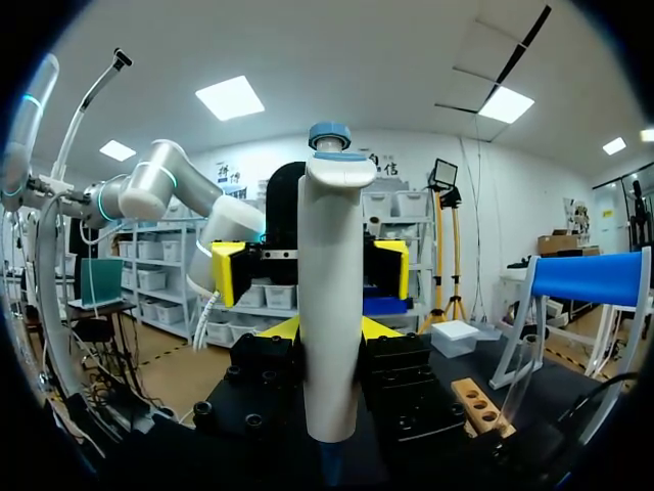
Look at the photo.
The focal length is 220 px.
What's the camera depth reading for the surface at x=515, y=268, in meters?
1.71 m
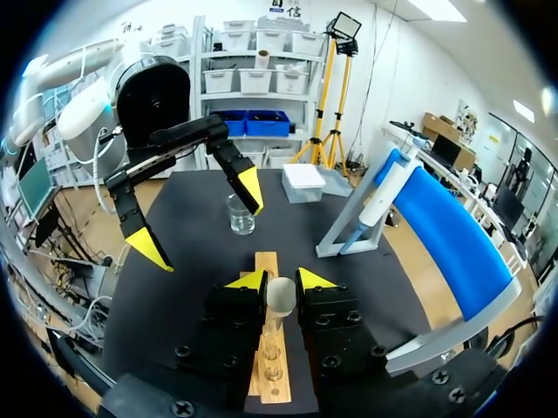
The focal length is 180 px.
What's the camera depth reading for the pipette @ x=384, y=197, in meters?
0.22 m
